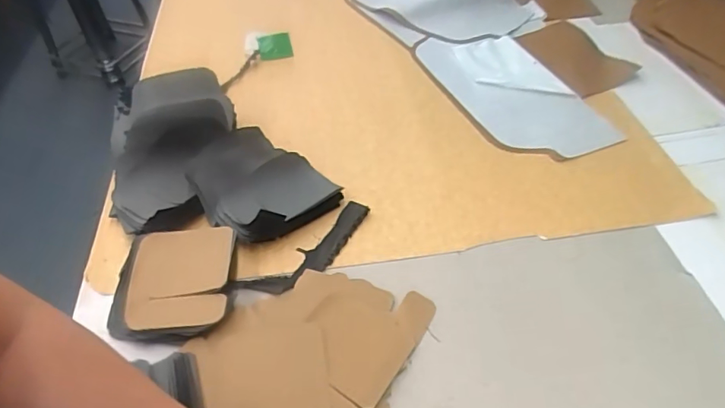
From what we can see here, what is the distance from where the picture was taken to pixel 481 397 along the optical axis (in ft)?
1.64

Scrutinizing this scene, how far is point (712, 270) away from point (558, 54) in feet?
1.56

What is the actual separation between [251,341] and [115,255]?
8.98 inches

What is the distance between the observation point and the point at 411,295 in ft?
1.87

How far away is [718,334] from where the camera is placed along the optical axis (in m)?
0.54

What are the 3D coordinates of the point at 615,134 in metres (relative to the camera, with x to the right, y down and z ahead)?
(0.373, -0.104, 0.739)

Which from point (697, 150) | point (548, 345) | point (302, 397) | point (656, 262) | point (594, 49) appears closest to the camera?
point (302, 397)

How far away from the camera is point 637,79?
821mm

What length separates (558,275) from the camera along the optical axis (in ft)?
1.93

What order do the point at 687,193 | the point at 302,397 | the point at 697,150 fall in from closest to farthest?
the point at 302,397, the point at 687,193, the point at 697,150

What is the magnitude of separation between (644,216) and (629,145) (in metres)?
0.14

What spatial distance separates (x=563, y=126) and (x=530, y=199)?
0.517ft

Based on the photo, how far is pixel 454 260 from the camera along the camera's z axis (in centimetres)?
60.4

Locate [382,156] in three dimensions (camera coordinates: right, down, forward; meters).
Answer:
(0.029, -0.070, 0.727)

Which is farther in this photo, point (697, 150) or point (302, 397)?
point (697, 150)

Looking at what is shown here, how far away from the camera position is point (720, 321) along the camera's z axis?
0.54 m

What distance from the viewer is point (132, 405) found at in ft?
1.13

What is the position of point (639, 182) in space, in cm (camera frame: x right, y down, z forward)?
(36.6, -2.8, 66.4)

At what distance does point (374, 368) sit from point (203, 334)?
18.4 cm

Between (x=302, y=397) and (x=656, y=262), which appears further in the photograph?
(x=656, y=262)

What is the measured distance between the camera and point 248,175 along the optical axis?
0.66 m

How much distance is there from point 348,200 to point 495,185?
0.20m

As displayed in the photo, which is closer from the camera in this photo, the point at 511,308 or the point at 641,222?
the point at 511,308
